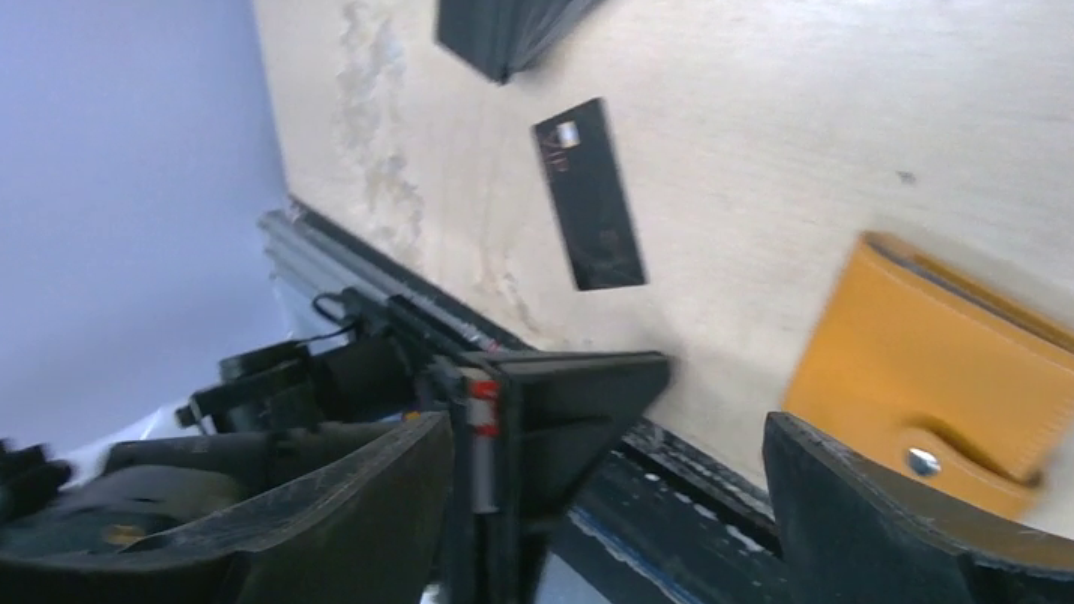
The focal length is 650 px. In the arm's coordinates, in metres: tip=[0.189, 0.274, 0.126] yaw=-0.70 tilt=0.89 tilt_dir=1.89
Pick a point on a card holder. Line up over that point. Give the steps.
Card holder: pixel (944, 379)
Going straight down, the gripper lands at: (834, 312)
Error right in the picture ~ 0.038 m
Error up in the picture ~ -0.009 m
Picture right, in the arm's axes = (cos(yaw), sin(yaw)) = (cos(-0.70), sin(-0.70)) = (0.765, -0.644)
Picture up, in the arm's axes = (-sin(yaw), cos(yaw)) = (0.644, 0.765)
Move = error right * picture right + error up * picture up = 0.038 * (0.765, -0.644) + (-0.009) * (0.644, 0.765) = (0.023, -0.031) m
Target = tip + move = (0.189, 0.274) + (0.023, -0.031) = (0.212, 0.243) m
Length of the move = sqrt(0.023**2 + (-0.031)**2) = 0.039 m
Lined up to begin with (within 0.02 m)? 0.039 >= 0.02, so no
